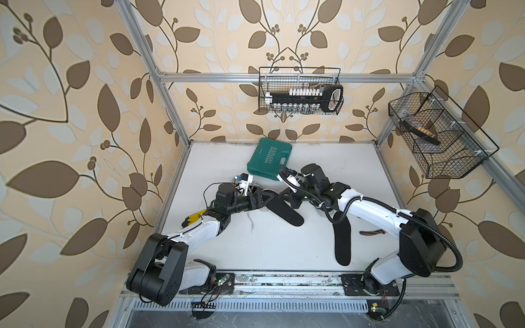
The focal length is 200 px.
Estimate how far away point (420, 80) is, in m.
0.899
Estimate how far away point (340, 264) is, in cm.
79.0
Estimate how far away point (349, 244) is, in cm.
84.1
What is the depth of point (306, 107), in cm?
88.7
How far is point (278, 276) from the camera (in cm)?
78.2
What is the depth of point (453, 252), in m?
0.402
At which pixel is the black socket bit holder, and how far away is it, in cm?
(330, 99), 85.8 cm
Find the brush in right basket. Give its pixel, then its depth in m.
(418, 128), 0.763 m
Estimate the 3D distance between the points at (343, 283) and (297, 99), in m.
0.738
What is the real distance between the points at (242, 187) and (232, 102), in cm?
50.1
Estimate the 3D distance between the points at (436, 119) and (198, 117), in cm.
111.9
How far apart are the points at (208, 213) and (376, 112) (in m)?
0.992
